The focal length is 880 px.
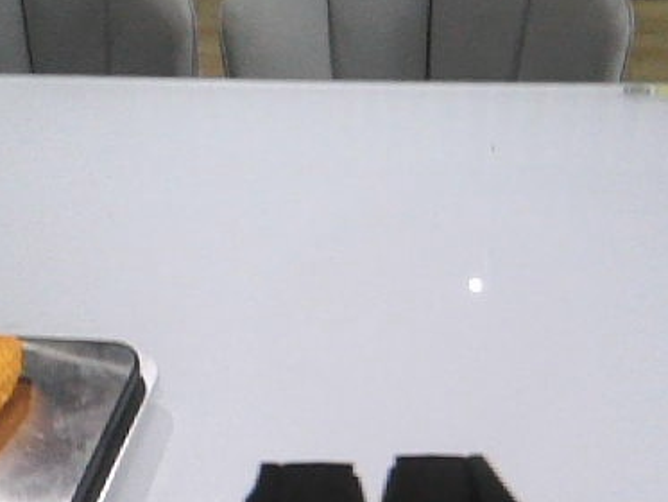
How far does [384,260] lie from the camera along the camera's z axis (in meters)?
0.611

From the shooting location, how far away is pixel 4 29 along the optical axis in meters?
1.197

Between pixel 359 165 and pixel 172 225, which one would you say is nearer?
pixel 172 225

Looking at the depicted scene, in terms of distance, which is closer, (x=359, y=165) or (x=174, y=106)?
(x=359, y=165)

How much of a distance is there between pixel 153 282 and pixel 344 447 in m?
0.202

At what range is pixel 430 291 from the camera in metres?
0.579

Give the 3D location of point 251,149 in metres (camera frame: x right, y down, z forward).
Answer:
(-0.070, -0.086, 0.758)

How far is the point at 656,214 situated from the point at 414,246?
18.1cm

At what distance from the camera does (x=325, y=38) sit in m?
1.128

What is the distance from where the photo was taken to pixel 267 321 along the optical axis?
56.0 cm

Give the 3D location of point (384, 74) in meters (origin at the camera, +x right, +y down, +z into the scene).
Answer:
(0.065, -0.229, 1.154)

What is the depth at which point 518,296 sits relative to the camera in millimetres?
570

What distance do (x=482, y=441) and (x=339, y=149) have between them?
348 mm

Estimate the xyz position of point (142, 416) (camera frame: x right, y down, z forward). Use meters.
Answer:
(-0.107, 0.093, 0.494)

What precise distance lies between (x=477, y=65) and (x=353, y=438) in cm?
75.0

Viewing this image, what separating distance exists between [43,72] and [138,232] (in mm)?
658

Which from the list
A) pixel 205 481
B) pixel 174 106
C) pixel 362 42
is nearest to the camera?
pixel 205 481

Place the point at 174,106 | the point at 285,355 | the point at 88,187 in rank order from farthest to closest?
the point at 174,106, the point at 88,187, the point at 285,355

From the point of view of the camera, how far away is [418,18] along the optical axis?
1134mm

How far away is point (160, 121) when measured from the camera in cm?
81.3

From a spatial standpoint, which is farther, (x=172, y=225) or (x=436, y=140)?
(x=436, y=140)

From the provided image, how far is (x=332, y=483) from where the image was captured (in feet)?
0.354

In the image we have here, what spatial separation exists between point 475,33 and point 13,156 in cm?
59.9
